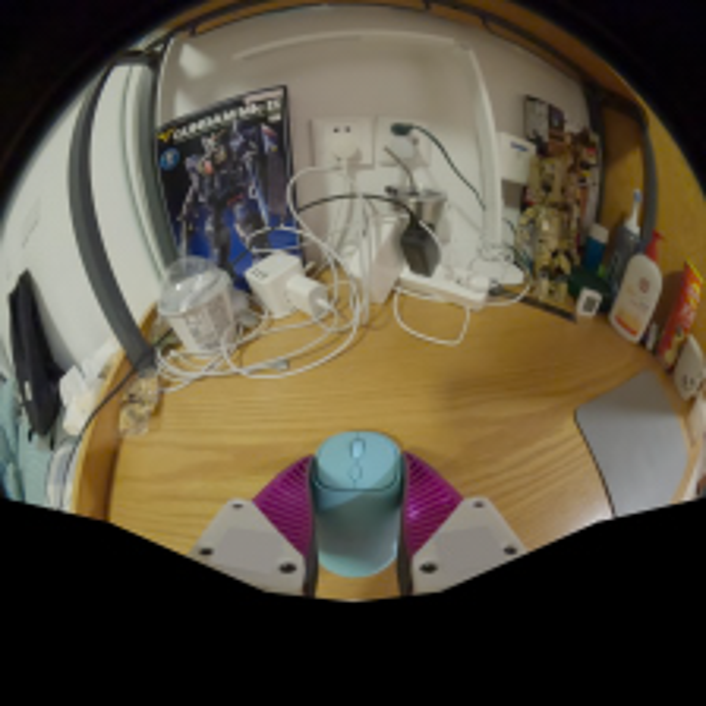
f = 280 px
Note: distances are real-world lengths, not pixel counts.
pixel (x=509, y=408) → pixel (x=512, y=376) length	4.3 cm
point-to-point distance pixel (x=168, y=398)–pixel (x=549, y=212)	59.4 cm
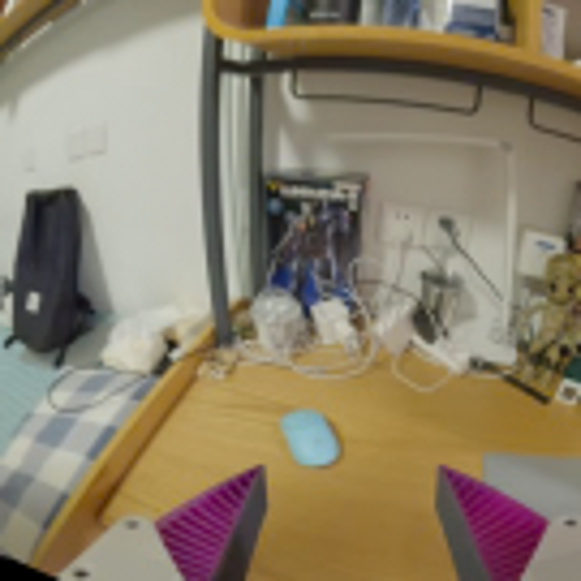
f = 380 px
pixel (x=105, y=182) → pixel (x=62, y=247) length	23.6 cm
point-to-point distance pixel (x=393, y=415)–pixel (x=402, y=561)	24.7 cm
